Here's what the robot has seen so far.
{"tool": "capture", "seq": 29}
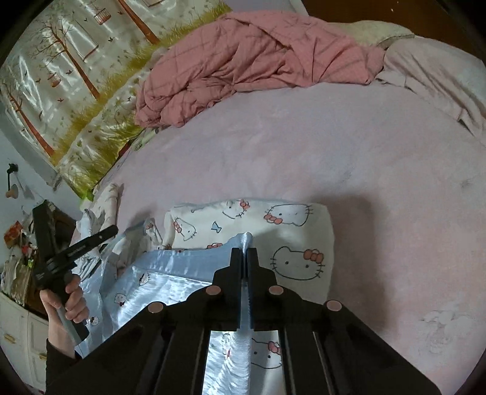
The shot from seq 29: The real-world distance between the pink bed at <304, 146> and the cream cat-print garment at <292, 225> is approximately 13.6 cm.
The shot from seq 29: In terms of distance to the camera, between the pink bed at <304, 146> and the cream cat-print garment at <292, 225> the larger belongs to the pink bed.
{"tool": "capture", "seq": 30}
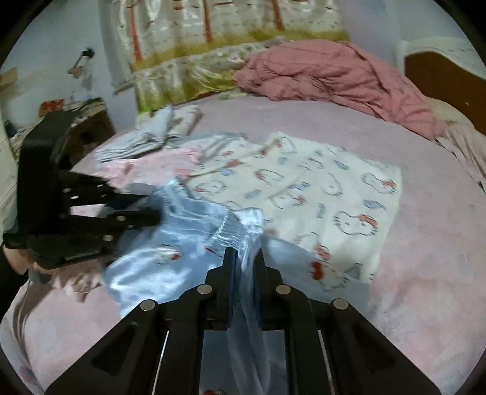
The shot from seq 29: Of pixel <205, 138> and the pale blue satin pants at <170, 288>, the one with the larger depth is pixel <205, 138>.
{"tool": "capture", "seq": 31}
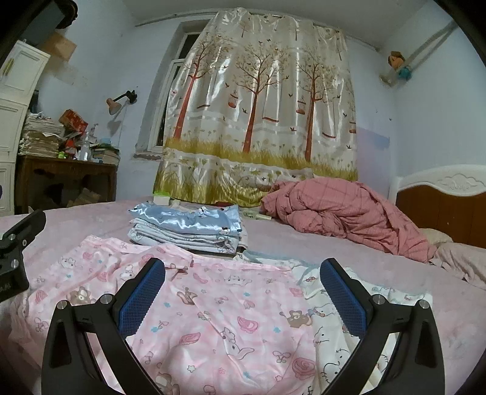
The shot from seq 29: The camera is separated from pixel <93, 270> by 36.5 cm.
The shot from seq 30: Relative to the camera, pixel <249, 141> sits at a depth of 38.8 cm.
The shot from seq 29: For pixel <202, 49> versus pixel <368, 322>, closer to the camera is pixel <368, 322>.
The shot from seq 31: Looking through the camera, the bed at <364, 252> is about 60.3 cm away.
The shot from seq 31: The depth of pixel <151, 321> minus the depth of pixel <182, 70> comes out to -105.4 cm.
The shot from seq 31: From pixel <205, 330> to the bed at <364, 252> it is 67.6 cm.
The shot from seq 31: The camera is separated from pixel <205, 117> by 112.8 cm.
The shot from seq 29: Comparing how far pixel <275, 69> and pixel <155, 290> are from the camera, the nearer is pixel <155, 290>.
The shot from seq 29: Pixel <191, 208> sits 27.8 cm from the camera.
